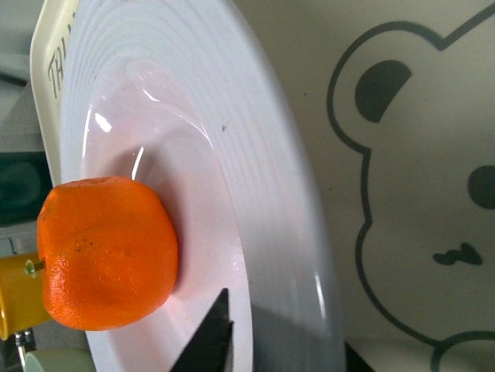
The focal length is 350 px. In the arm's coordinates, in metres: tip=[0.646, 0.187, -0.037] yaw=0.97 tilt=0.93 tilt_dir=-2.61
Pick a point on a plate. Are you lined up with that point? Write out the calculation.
Plate: pixel (176, 106)
Going straight down, the gripper lands at: (301, 278)
Gap right in the image ≈ -0.056 m
Gap up in the image ≈ 0.059 m
Image right, in the arm's axes = (cos(yaw), sin(yaw)) = (cos(0.97), sin(0.97)) = (0.565, 0.825)
Image up, in the arm's axes = (-sin(yaw), cos(yaw)) = (-0.825, 0.565)
Move = gap right × image right + gap up × image up = -0.056 × (0.565, 0.825) + 0.059 × (-0.825, 0.565) = (-0.080, -0.013) m
Goal = tip + move = (0.646, 0.187) + (-0.080, -0.013) = (0.566, 0.174) m
Length of the move = √((-0.080)² + (-0.013)²) = 0.081 m
Lined up (within 0.02 m)? 0.081 ≥ 0.02, so no
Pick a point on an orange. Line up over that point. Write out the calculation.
Orange: pixel (106, 239)
Going straight down, the gripper lands at: (301, 278)
Gap right in the image ≈ -0.071 m
Gap up in the image ≈ 0.005 m
Image right, in the arm's axes = (cos(yaw), sin(yaw)) = (cos(0.97), sin(0.97)) = (0.565, 0.825)
Image up, in the arm's axes = (-sin(yaw), cos(yaw)) = (-0.825, 0.565)
Move = gap right × image right + gap up × image up = -0.071 × (0.565, 0.825) + 0.005 × (-0.825, 0.565) = (-0.044, -0.056) m
Goal = tip + move = (0.646, 0.187) + (-0.044, -0.056) = (0.602, 0.131) m
Length of the move = √((-0.044)² + (-0.056)²) = 0.071 m
Lined up before the move (within 0.02 m)? 0.071 ≥ 0.02, so no
